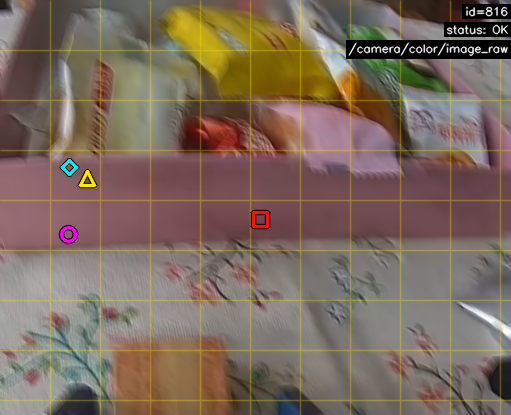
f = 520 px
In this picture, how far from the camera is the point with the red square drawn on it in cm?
About 20.5cm from the camera.
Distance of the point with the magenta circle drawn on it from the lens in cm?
I'd say 18.8cm.
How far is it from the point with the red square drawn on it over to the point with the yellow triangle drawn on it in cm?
They're about 7.0cm apart.
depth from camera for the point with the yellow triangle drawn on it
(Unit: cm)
17.2cm from the camera.
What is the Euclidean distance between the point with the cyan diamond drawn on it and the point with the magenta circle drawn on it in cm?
Close to 3.4cm.
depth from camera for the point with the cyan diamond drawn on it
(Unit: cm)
Estimated at 16.7cm.
